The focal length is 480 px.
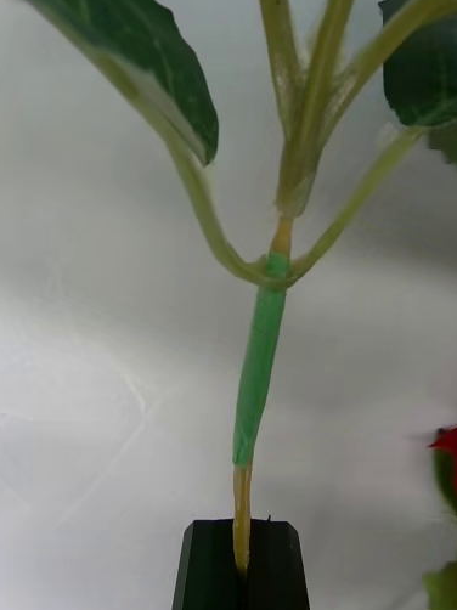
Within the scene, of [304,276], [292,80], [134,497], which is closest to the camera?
[292,80]

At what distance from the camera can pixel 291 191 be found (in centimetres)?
12.0

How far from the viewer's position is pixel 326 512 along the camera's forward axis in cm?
14.9

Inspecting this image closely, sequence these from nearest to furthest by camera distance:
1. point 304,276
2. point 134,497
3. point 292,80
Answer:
point 292,80
point 304,276
point 134,497

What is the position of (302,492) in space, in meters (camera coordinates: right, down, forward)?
(0.023, 0.058, 0.147)

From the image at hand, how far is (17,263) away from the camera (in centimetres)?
12.6

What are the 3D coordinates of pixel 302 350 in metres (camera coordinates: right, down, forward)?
(0.021, 0.013, 0.133)

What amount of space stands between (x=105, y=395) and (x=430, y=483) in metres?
0.102

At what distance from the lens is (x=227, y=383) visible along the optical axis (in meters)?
0.136

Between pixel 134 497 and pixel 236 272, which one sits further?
pixel 134 497

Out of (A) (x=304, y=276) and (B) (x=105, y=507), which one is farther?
(B) (x=105, y=507)

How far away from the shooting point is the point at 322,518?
150mm

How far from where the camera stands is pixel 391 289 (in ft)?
0.418

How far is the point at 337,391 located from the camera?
0.136 metres

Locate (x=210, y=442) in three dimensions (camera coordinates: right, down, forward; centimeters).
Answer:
(-0.5, 4.1, 14.2)

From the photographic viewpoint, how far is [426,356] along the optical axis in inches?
5.24

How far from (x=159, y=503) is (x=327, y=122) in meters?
0.120

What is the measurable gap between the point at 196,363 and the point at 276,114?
0.069 metres

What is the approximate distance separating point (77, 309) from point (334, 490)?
0.308 ft

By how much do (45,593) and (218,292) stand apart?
0.118m

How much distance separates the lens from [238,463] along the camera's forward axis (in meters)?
0.143
